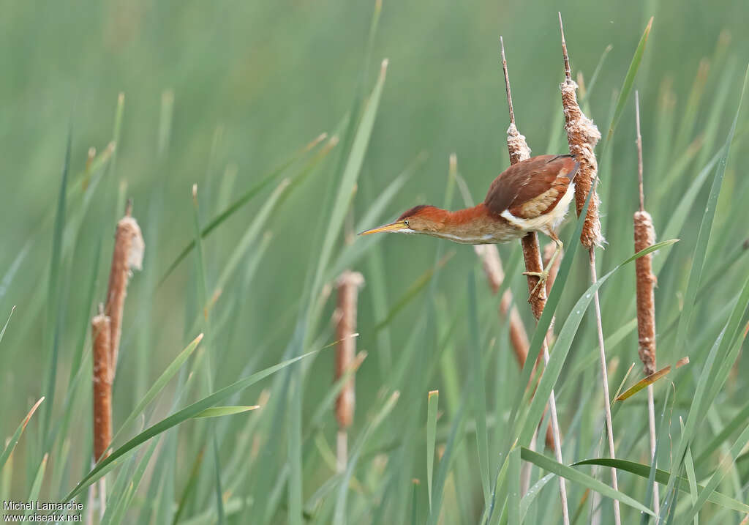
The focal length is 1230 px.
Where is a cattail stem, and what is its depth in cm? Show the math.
Location: (646, 298)
Edge pixels: (636, 94), (657, 504)
Size in pixels = √((657 - 636)² + (504 - 94)²) = 411 px
Real size ≈ 57.4 cm
Distance from the camera = focal length · real size / size in pixels = 1230 · 57.4 / 411 = 171.8 cm
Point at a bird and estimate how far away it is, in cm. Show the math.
Location: (503, 209)
Edge pixels: (360, 234), (573, 190)
Size in pixels = √((573 - 360)² + (234 - 190)²) = 217 px
Real size ≈ 25.2 cm
Distance from the camera = focal length · real size / size in pixels = 1230 · 25.2 / 217 = 142.8 cm
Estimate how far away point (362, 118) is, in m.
1.903
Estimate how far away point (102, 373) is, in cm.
185.8
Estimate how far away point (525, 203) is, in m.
1.403
